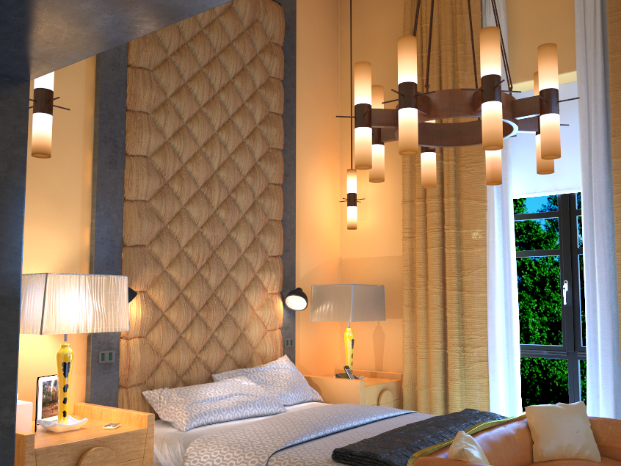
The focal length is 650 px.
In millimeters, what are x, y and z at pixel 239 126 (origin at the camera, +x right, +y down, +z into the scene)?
(-540, -813, 5000)

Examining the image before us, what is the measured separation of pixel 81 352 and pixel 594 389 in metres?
3.41

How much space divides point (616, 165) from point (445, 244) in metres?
1.37

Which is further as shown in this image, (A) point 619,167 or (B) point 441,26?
(B) point 441,26

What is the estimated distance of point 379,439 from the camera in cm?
322

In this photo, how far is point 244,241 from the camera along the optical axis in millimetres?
4936

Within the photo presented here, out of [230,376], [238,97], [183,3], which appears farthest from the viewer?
[238,97]

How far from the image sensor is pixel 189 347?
447cm

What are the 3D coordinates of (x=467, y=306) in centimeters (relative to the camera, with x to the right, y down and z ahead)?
(122, 57, 505)

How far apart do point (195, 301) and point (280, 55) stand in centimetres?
219

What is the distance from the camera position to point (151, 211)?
169 inches

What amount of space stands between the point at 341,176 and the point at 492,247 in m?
1.72

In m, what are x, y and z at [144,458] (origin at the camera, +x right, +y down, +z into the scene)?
(-0.86, 1.17, 3.39)

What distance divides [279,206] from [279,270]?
0.51 metres

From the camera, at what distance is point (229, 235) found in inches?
191

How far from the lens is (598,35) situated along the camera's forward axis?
4.63 m

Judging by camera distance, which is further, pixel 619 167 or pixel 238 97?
pixel 238 97

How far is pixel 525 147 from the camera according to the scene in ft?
17.2

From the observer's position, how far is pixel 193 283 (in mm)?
4531

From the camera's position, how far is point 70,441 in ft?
10.2

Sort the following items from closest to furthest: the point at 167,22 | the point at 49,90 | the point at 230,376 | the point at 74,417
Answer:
the point at 167,22, the point at 49,90, the point at 74,417, the point at 230,376

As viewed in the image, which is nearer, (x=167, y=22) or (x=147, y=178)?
(x=167, y=22)

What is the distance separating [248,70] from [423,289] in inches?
87.7
